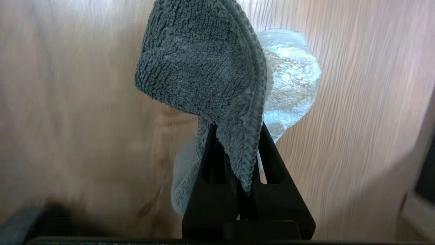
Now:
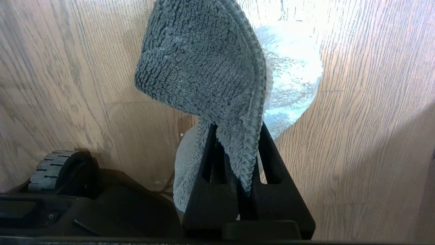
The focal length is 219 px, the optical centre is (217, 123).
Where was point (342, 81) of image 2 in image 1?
[316, 146]
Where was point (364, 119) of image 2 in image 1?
[338, 180]
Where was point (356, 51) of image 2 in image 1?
[327, 121]
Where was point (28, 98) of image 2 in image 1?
out of view
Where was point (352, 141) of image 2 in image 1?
[328, 200]
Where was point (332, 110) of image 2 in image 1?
[308, 172]
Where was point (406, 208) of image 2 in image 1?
out of view
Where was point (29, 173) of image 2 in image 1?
out of view
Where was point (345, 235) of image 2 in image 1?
out of view
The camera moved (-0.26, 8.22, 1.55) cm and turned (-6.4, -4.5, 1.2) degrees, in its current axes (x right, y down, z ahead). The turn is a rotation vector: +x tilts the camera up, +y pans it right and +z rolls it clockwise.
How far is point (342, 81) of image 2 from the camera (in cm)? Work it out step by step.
Same point in image 1: (316, 146)
Lens distortion: small
Corrected for the turn = (316, 146) rotated by (6.4, 4.5, -1.2) degrees = (337, 120)
Shift in y = 120 − 81 = 39 px
Pixels from centre = 120 − 123 = -3 px
Depth = (focal length × move down − pixels from centre × move ahead) / shift = (219 × 8.22 − (-3) × 1.55) / 39 = (1800.18 − (-4.65)) / 39 = 1804.83 / 39 = 46.3 cm
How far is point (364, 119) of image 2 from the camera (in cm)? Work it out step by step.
Same point in image 1: (338, 180)
Lens distortion: small
Corrected for the turn = (338, 180) rotated by (6.4, 4.5, -1.2) degrees = (359, 154)
Shift in y = 154 − 119 = 35 px
Pixels from centre = 154 − 123 = 31 px
Depth = (focal length × move down − pixels from centre × move ahead) / shift = (219 × 8.22 − 31 × 1.55) / 35 = (1800.18 − 48.05) / 35 = 1752.13 / 35 = 50.1 cm
